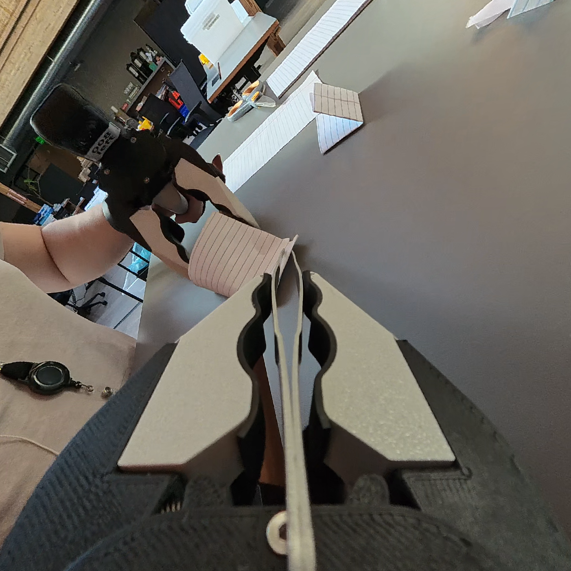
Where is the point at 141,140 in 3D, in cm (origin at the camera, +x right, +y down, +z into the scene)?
(-14.0, -13.9, 33.2)

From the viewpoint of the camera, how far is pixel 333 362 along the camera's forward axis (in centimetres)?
8.7

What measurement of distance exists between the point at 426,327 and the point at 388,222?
0.272ft

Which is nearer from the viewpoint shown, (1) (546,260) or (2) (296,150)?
(1) (546,260)

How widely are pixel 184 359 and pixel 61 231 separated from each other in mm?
480

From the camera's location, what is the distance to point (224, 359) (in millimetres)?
88

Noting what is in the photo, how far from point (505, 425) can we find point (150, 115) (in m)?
5.67

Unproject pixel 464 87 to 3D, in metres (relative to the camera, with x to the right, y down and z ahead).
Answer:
(0.125, -0.136, 0.234)

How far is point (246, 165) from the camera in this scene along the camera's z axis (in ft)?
1.49

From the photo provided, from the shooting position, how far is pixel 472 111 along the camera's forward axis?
0.22 metres

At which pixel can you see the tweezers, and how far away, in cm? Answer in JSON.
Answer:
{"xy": [292, 401], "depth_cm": 9.1}

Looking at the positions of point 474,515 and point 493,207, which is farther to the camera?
point 493,207

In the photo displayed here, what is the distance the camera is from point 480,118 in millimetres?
209

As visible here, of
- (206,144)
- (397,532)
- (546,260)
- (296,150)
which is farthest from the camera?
(206,144)

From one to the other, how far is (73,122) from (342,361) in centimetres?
28.3

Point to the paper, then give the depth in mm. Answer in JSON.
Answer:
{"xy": [235, 261], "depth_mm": 271}

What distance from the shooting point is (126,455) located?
6.4cm

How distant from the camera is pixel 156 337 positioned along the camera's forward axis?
1.197 ft

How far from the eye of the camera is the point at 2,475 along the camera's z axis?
0.834 feet
